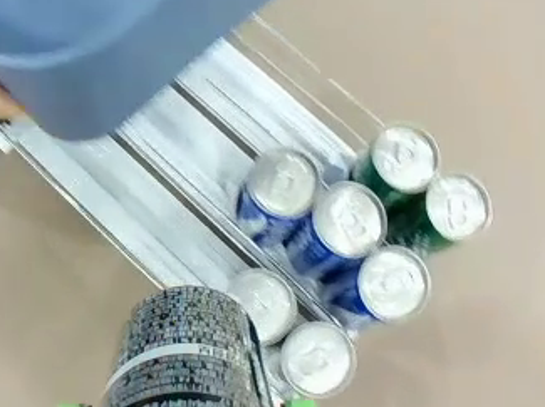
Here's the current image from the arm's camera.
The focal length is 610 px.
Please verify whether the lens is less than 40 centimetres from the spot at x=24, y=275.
No.
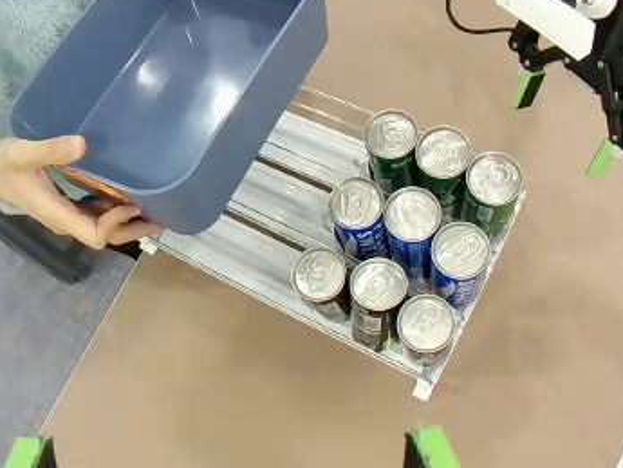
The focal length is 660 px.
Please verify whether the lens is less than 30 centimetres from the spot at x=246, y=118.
No.
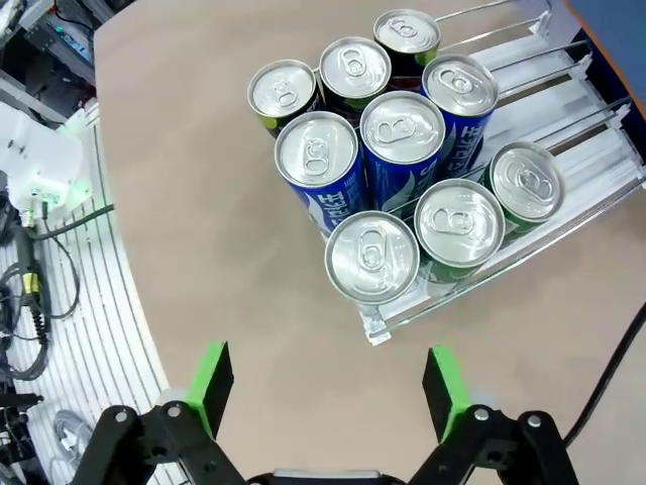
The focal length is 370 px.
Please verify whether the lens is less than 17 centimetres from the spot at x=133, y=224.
No.
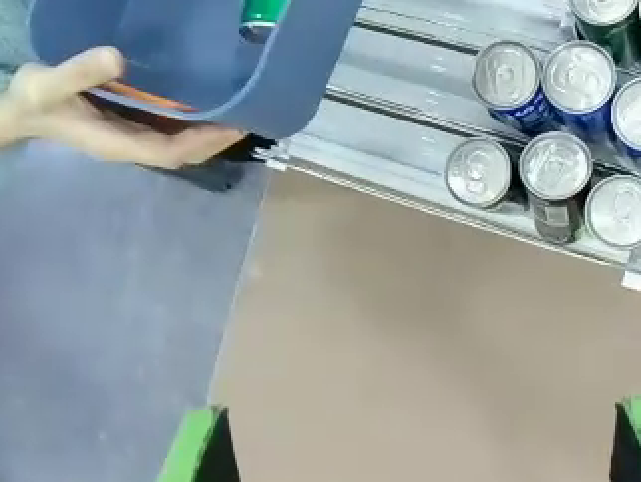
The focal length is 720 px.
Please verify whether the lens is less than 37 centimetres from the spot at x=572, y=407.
No.
